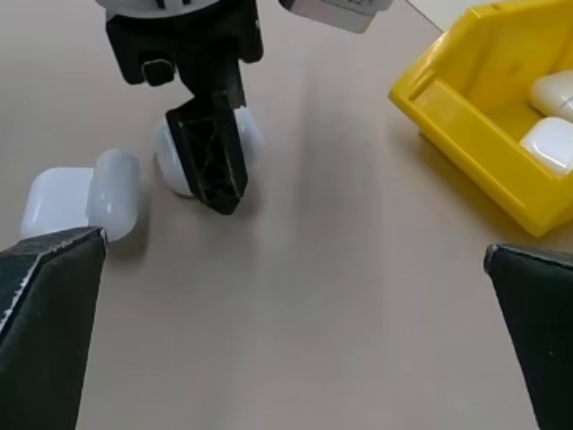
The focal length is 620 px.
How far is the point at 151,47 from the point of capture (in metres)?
0.243

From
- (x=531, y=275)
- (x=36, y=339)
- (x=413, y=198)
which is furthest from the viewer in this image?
(x=413, y=198)

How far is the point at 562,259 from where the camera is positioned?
0.087 meters

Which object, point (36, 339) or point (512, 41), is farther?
point (512, 41)

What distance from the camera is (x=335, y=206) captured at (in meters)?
0.315

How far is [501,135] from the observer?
299mm

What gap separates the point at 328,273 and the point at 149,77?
0.384ft

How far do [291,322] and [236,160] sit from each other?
2.97 inches

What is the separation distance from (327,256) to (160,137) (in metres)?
0.102

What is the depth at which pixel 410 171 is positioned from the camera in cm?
34.2

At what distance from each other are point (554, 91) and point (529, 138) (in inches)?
2.27

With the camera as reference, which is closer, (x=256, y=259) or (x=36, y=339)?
(x=36, y=339)

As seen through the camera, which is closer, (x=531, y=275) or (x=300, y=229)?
(x=531, y=275)

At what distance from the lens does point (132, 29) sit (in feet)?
0.780

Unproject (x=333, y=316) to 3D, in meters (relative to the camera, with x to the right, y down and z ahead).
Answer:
(0.020, 0.044, 0.268)

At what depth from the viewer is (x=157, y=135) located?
0.312 m

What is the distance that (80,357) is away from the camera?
0.086 m

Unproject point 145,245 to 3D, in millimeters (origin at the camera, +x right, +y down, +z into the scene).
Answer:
(-65, 14, 280)

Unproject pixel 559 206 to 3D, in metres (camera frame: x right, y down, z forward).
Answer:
(0.123, -0.004, 0.283)

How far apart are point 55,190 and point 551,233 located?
0.242 metres

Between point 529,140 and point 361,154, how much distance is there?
0.297 ft

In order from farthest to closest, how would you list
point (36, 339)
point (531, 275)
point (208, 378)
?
point (208, 378) → point (531, 275) → point (36, 339)

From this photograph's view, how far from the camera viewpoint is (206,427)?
22.3cm
